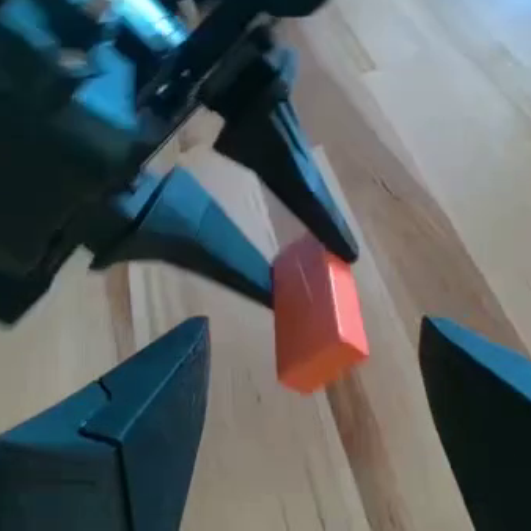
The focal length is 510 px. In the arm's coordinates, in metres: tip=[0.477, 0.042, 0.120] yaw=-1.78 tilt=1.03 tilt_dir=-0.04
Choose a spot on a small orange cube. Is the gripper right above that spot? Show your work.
Small orange cube: at (316, 302)
Where the gripper would land: (383, 475)
Error right in the picture ≈ -0.007 m
Error up in the picture ≈ 0.028 m
Picture right, in the arm's axes = (cos(yaw), sin(yaw)) = (cos(-1.78), sin(-1.78)) = (-0.208, -0.978)
Picture up, in the arm's axes = (-sin(yaw), cos(yaw)) = (0.978, -0.208)
Move = error right × picture right + error up × picture up = -0.007 × (-0.208, -0.978) + 0.028 × (0.978, -0.208) = (0.029, 0.001) m
Target = tip + move = (0.477, 0.042) + (0.029, 0.001) = (0.506, 0.043) m
Distance to move = √(0.029² + 0.001²) = 0.029 m
Lined up (within 0.02 m)? 0.029 ≥ 0.02, so no
